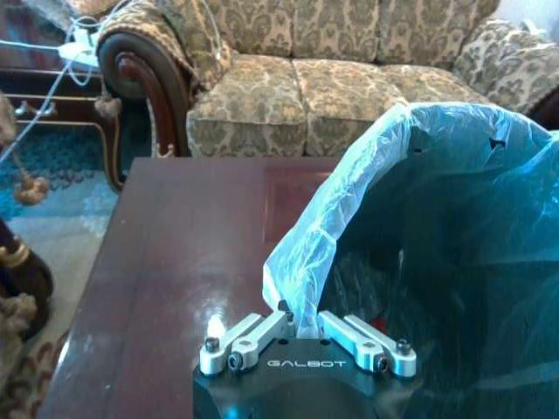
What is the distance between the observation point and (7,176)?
1.479m

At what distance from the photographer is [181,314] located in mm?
540

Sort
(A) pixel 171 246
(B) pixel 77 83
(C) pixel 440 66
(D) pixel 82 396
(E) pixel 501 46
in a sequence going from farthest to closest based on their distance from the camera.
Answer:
(C) pixel 440 66, (E) pixel 501 46, (B) pixel 77 83, (A) pixel 171 246, (D) pixel 82 396

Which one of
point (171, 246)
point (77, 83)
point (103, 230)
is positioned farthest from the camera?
point (103, 230)

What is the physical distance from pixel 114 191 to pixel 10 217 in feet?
1.508

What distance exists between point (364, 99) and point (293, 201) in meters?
0.759

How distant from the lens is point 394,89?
149.9 cm

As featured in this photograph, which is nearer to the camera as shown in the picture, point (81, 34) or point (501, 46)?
point (81, 34)

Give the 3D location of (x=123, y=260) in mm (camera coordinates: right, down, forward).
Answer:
(-348, 81, 617)

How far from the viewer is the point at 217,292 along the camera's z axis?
22.68 inches

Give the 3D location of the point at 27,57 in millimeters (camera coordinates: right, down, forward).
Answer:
(-1101, -498, 1222)

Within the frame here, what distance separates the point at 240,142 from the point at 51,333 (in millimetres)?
906

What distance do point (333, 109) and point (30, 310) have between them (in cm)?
124.6

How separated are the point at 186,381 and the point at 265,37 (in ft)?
4.891

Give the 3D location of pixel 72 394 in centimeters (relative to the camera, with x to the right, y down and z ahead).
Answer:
(-33.0, 21.7, 44.3)

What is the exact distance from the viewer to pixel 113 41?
107.2cm

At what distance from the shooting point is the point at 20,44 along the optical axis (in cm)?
127.0

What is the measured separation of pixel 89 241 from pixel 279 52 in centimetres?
122.8

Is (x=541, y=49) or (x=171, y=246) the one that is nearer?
(x=171, y=246)

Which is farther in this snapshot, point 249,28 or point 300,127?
point 249,28

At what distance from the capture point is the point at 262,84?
1.359 meters

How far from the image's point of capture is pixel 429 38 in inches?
67.36

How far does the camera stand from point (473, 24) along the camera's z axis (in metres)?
1.722
